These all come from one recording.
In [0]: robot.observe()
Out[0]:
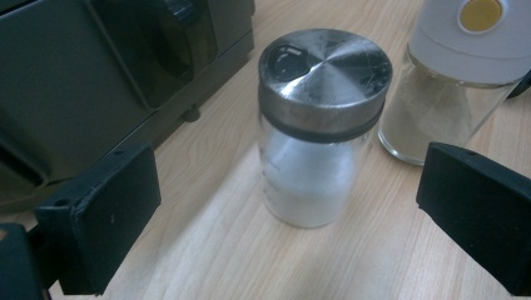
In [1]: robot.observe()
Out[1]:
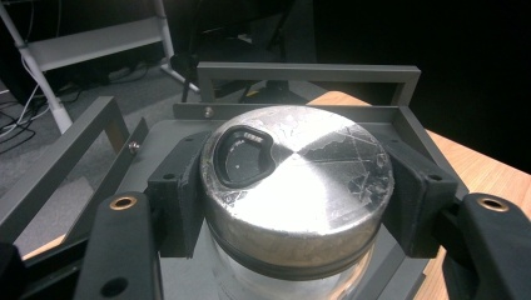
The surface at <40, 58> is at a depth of 152.6 cm.
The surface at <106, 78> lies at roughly 193.4 cm from the camera.
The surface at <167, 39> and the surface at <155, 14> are 16.9 cm apart.
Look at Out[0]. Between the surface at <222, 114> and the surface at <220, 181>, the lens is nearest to the surface at <220, 181>.
